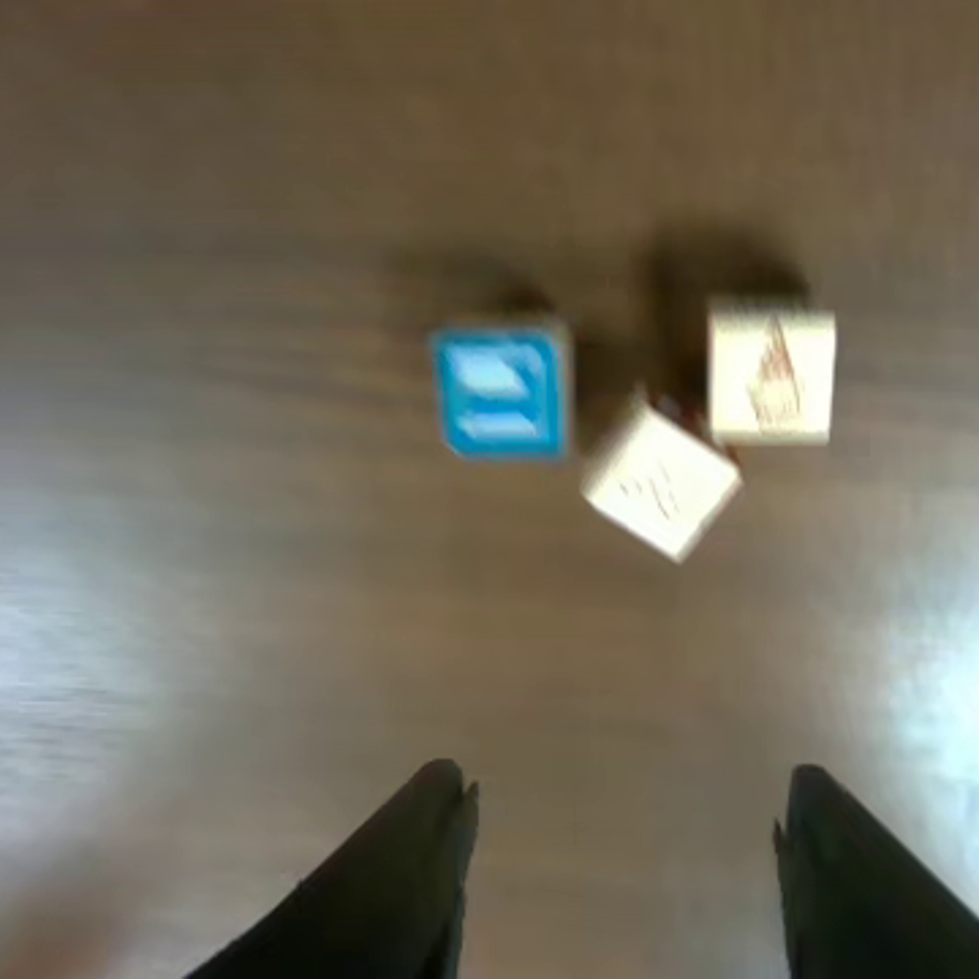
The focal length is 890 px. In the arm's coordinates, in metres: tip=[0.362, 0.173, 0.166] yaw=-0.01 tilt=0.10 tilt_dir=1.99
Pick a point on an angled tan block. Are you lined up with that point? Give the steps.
Angled tan block: at (656, 482)
Going straight down, the gripper lands at: (646, 434)
Offset right in the image ~ 0.003 m
Offset up in the image ~ -0.014 m
Image right, in the arm's axes = (cos(yaw), sin(yaw)) = (cos(-0.01), sin(-0.01)) = (1.000, -0.010)
Image up, in the arm's axes = (-sin(yaw), cos(yaw)) = (0.010, 1.000)
Move = offset right * image right + offset up * image up = 0.003 * (1.000, -0.010) + (-0.014) * (0.010, 1.000) = (0.003, -0.014) m
New position = tip + move = (0.362, 0.173) + (0.003, -0.014) = (0.365, 0.159) m
Length of the move = sqrt(0.003**2 + (-0.014)**2) = 0.014 m
Lined up (within 0.02 m)? 0.014 < 0.02, so yes
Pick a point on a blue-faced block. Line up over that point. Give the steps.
Blue-faced block: at (499, 395)
Going straight down, the gripper lands at: (646, 434)
Offset right in the image ~ -0.038 m
Offset up in the image ~ 0.010 m
Image right, in the arm's axes = (cos(yaw), sin(yaw)) = (cos(-0.01), sin(-0.01)) = (1.000, -0.010)
Image up, in the arm's axes = (-sin(yaw), cos(yaw)) = (0.010, 1.000)
Move = offset right * image right + offset up * image up = -0.038 * (1.000, -0.010) + 0.010 * (0.010, 1.000) = (-0.038, 0.010) m
New position = tip + move = (0.362, 0.173) + (-0.038, 0.010) = (0.324, 0.183) m
Length of the move = sqrt((-0.038)**2 + 0.010**2) = 0.039 m
Lined up to begin with (within 0.02 m)? 0.039 >= 0.02, so no
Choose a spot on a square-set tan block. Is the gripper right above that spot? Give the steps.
Square-set tan block: at (770, 373)
Going straight down, the gripper lands at: (646, 434)
Offset right in the image ~ 0.032 m
Offset up in the image ~ 0.016 m
Image right, in the arm's axes = (cos(yaw), sin(yaw)) = (cos(-0.01), sin(-0.01)) = (1.000, -0.010)
Image up, in the arm's axes = (-sin(yaw), cos(yaw)) = (0.010, 1.000)
Move = offset right * image right + offset up * image up = 0.032 * (1.000, -0.010) + 0.016 * (0.010, 1.000) = (0.032, 0.016) m
New position = tip + move = (0.362, 0.173) + (0.032, 0.016) = (0.394, 0.189) m
Length of the move = sqrt(0.032**2 + 0.016**2) = 0.036 m
Lined up (within 0.02 m)? 0.036 >= 0.02, so no
